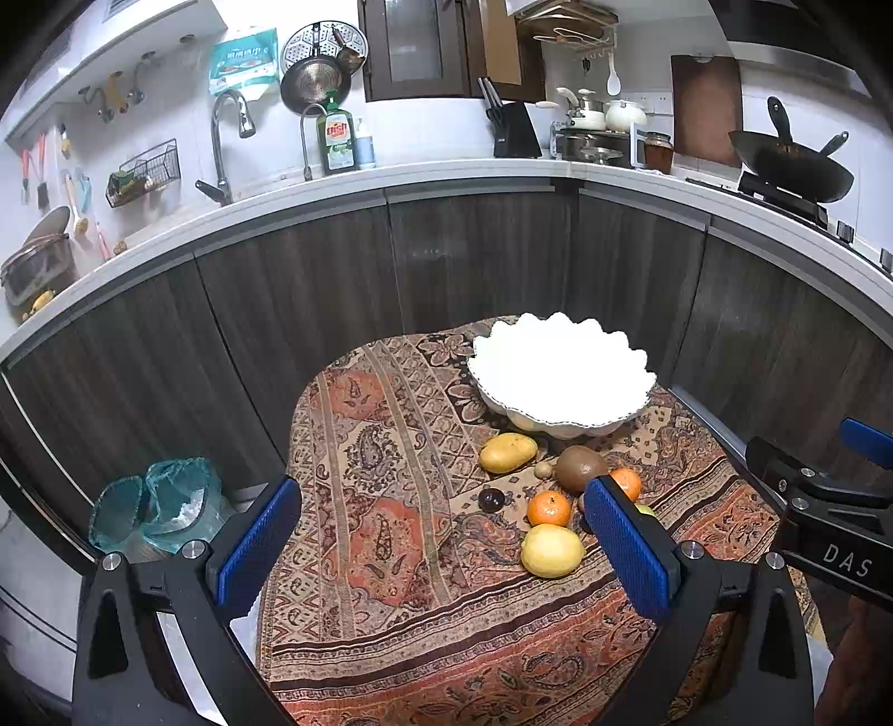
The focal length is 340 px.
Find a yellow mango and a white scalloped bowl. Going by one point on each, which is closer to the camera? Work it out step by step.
Yellow mango: at (508, 453), depth ~ 40.2 cm
White scalloped bowl: at (561, 380), depth ~ 54.1 cm
Depths: 40.2 < 54.1
Closer: yellow mango
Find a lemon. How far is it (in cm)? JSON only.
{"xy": [551, 550], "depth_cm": 28.2}
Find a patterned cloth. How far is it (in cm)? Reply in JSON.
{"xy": [358, 447], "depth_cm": 45.9}
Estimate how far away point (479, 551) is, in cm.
32.8
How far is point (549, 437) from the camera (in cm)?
45.5
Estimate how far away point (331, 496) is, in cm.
39.4
